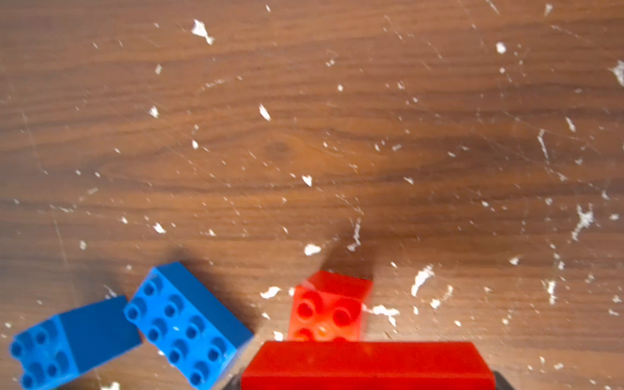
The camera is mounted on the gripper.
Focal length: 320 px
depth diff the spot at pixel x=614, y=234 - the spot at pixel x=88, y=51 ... -9.6 centimetres
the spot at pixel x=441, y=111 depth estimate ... 16.3 centimetres
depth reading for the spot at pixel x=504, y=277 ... 15.1 centimetres
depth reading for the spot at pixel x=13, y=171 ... 24.7 centimetres
